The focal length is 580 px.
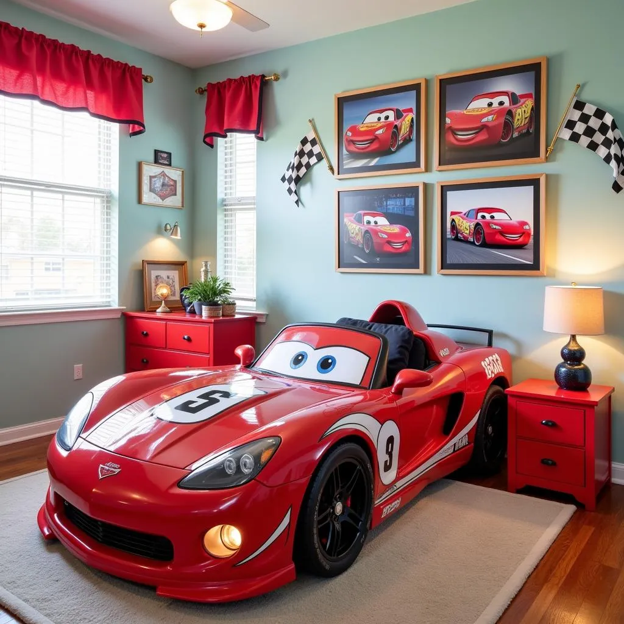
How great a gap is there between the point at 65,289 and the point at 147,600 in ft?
9.42

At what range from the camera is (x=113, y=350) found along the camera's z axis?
14.8 feet

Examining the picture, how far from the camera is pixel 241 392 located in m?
2.40

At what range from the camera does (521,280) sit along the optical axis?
3.55 m

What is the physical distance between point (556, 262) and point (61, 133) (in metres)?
3.47

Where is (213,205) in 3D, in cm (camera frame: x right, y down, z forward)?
(-85, -92, 500)

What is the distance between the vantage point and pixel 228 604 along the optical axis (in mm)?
1919

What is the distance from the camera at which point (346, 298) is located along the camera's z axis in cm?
428

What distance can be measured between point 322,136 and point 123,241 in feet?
5.72

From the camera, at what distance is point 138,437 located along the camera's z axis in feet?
6.79

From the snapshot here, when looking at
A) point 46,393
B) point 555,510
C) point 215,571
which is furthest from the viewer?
point 46,393

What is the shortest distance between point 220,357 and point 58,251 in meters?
1.40

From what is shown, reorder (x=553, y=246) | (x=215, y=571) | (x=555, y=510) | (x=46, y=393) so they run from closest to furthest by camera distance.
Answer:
1. (x=215, y=571)
2. (x=555, y=510)
3. (x=553, y=246)
4. (x=46, y=393)

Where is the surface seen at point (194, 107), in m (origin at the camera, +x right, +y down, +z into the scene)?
(-1.03, -1.78, 5.04)

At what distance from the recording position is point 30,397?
13.0 feet

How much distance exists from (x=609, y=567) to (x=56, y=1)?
436 centimetres

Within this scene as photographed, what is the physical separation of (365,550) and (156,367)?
101 inches

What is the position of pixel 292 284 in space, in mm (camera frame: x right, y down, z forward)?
(-151, -218, 4547)

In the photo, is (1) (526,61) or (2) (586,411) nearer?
(2) (586,411)

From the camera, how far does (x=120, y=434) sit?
2123mm

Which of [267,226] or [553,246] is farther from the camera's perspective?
[267,226]

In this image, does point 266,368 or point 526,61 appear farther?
point 526,61

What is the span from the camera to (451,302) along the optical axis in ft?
12.5
